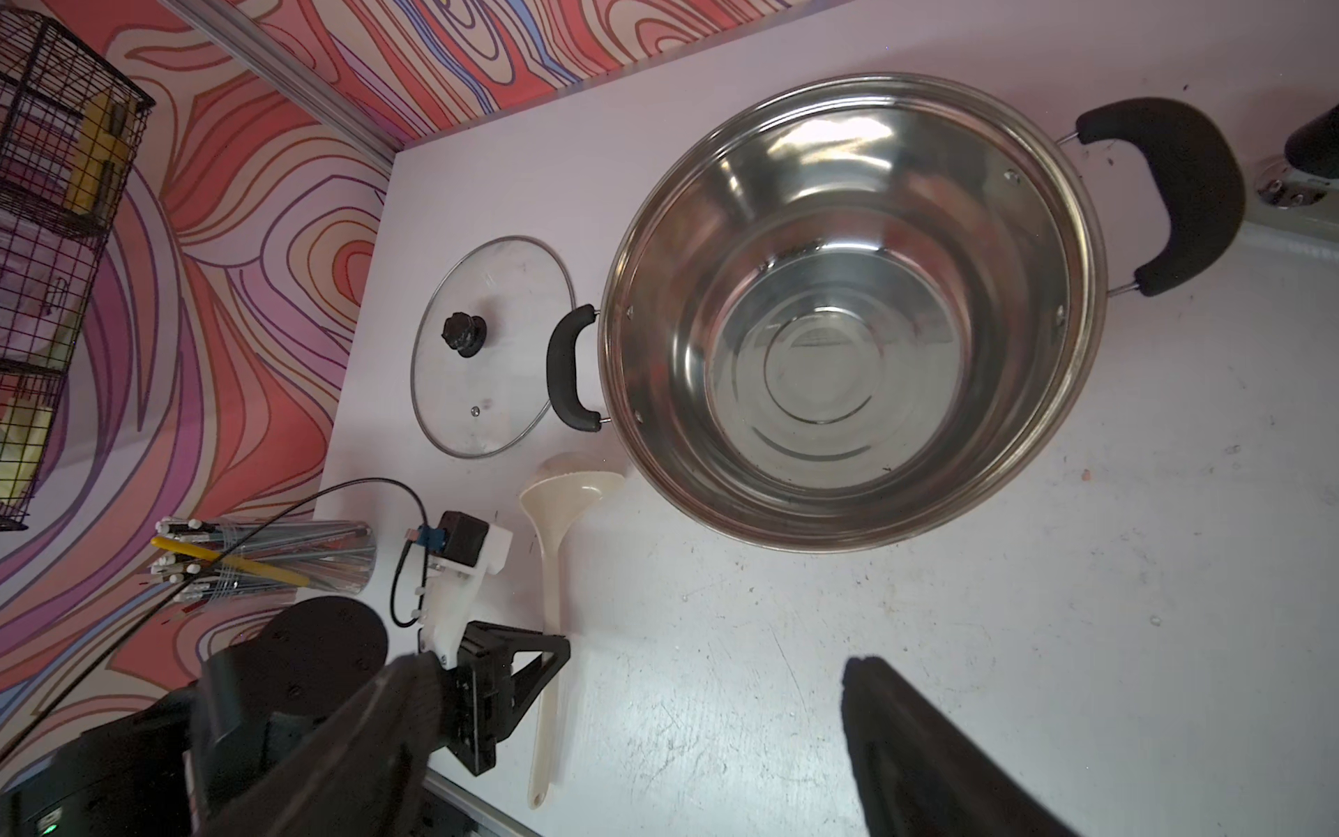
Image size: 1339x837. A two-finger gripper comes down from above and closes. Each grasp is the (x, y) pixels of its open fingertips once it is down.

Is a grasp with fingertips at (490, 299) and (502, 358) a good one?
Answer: No

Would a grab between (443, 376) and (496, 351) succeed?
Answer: No

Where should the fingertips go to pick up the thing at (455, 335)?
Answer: [[464, 366], [488, 310]]

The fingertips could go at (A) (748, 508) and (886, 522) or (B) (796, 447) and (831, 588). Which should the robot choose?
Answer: B

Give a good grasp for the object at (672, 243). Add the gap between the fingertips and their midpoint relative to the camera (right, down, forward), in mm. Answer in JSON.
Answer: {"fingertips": [[852, 445], [854, 579]], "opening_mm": 68, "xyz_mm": [114, 48, 258]}

